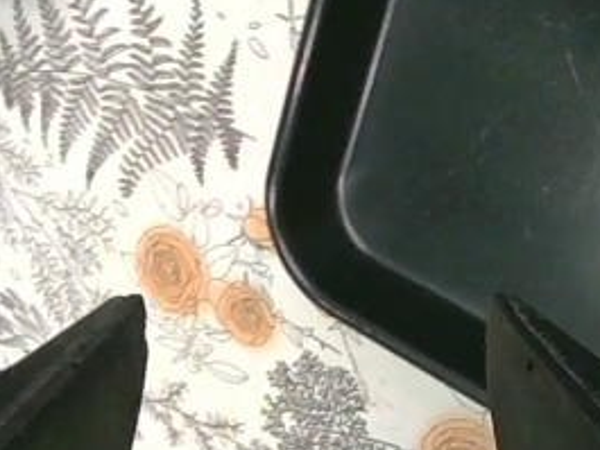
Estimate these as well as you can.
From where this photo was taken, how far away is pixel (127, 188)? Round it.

Looks like 38 cm.

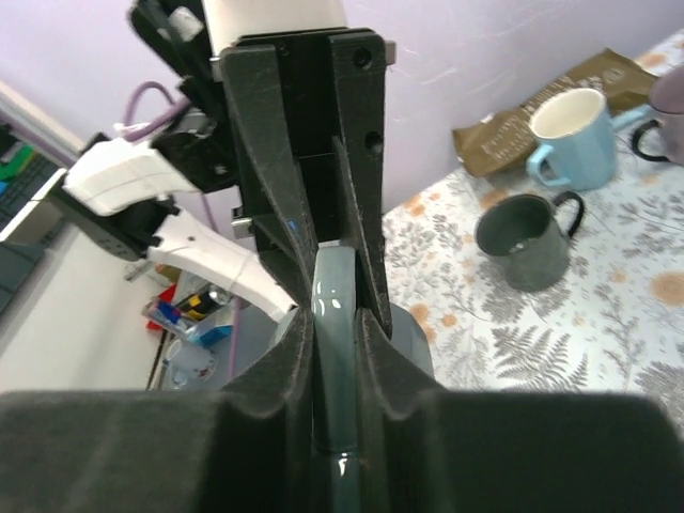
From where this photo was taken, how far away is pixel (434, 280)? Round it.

Looks like 63 cm.

